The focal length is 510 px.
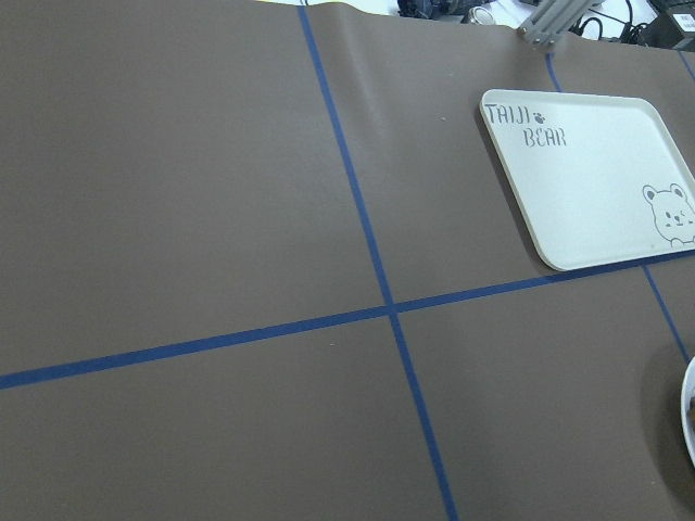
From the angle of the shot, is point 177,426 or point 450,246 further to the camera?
point 450,246

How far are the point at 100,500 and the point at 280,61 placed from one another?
458mm

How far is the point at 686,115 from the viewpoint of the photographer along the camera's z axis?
2.896 feet

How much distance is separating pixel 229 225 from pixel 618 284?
0.49 metres

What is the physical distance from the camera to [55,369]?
37.2cm

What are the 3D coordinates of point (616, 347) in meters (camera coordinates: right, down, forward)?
(0.320, 0.101, 0.603)

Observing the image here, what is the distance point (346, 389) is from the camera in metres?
0.45

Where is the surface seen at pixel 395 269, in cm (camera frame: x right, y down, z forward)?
(4.9, 0.6, 52.1)

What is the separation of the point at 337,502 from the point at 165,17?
0.50m

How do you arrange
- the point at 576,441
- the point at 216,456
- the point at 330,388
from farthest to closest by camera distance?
1. the point at 576,441
2. the point at 330,388
3. the point at 216,456

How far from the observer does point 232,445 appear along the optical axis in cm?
39.9

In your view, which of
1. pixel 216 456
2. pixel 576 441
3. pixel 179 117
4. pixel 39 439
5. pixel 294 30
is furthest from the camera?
pixel 294 30

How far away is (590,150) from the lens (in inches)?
28.74

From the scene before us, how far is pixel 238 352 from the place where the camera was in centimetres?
42.8

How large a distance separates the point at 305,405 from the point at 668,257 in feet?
1.88

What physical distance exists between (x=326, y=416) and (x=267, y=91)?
1.118ft

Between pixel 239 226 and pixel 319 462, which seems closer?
pixel 319 462

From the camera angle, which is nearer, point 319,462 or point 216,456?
point 216,456

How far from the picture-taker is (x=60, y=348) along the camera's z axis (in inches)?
14.88

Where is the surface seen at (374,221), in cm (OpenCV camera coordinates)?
(2.8, -4.4, 53.3)

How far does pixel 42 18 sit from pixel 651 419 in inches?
30.18

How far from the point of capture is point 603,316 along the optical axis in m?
0.61

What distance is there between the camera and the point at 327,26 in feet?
2.02
